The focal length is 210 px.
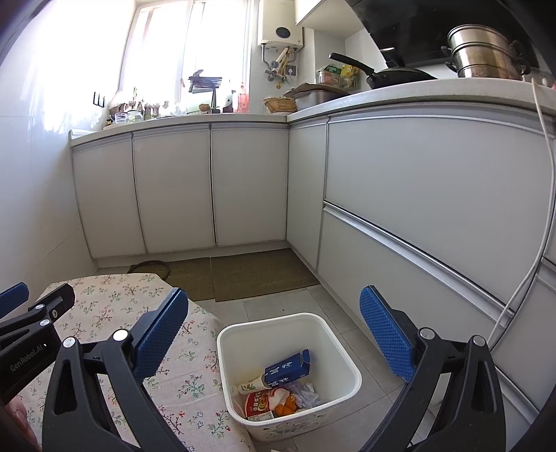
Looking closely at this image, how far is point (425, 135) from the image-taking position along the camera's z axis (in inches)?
13.17

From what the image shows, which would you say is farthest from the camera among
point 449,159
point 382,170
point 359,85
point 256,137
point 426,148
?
point 359,85

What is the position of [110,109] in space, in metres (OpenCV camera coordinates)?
(-1.223, -0.906, 1.061)

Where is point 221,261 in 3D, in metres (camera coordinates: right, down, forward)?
(-0.290, 0.174, 1.166)

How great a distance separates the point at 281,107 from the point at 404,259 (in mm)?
983

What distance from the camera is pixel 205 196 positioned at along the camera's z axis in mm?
1036

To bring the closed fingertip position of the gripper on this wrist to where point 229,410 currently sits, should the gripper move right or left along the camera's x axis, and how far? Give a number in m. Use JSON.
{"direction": "left", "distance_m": 0.067}

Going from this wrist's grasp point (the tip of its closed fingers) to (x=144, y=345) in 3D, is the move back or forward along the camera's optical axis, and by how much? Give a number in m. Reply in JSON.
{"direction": "back", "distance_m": 0.068}

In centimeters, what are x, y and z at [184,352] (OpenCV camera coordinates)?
(-16.6, 22.9, 32.9)

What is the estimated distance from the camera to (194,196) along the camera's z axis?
1017 millimetres

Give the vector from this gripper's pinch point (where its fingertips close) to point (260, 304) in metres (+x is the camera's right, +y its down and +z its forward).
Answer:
(-0.054, 0.271, 0.720)

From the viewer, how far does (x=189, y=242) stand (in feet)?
3.603

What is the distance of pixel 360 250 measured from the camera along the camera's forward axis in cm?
61.3

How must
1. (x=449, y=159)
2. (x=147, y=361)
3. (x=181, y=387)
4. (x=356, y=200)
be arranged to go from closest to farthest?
1. (x=147, y=361)
2. (x=181, y=387)
3. (x=449, y=159)
4. (x=356, y=200)

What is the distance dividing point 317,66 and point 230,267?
1442 mm

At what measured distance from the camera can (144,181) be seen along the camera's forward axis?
90.6 centimetres

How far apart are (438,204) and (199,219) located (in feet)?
3.354

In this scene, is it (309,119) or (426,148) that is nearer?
(426,148)

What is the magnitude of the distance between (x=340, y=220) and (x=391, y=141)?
335mm

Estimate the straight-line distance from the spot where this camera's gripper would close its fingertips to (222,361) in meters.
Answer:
0.284

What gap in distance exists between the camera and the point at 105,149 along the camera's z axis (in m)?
0.776

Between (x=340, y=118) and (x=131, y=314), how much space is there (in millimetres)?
828

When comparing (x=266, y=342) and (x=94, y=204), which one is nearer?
(x=266, y=342)

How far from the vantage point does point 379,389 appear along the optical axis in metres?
0.444

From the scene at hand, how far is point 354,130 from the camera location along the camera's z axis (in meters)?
0.565

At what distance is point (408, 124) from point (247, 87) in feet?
4.597
